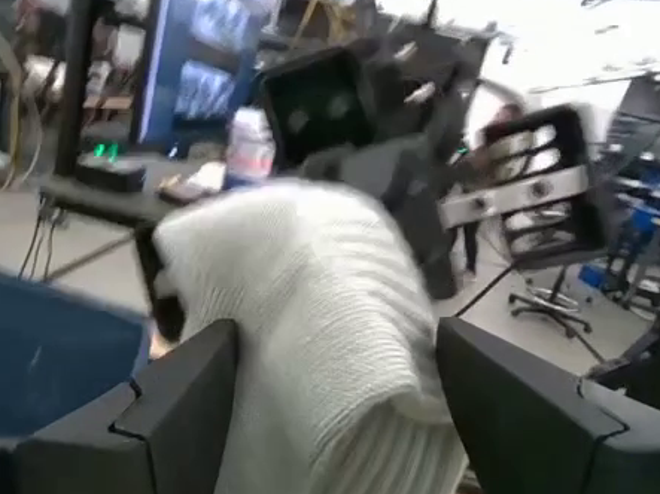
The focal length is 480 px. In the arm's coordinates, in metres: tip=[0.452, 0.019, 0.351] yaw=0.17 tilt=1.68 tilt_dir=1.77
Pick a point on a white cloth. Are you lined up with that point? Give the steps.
White cloth: pixel (286, 255)
Where the gripper would land if lowered straight down: (332, 334)
Offset right in the image ≈ -0.014 m
Offset up in the image ≈ 0.003 m
Image right, in the arm's axes = (cos(yaw), sin(yaw)) = (cos(0.17), sin(0.17)) = (0.986, 0.169)
Image up, in the arm's axes = (-sin(yaw), cos(yaw)) = (-0.169, 0.986)
Move = offset right × image right + offset up × image up = -0.014 × (0.986, 0.169) + 0.003 × (-0.169, 0.986) = (-0.014, 0.001) m
Target = tip + move = (0.452, 0.019) + (-0.014, 0.001) = (0.438, 0.020) m
Distance to move = √((-0.014)² + 0.001²) = 0.014 m
Lined up (within 0.02 m)? 0.014 < 0.02, so yes
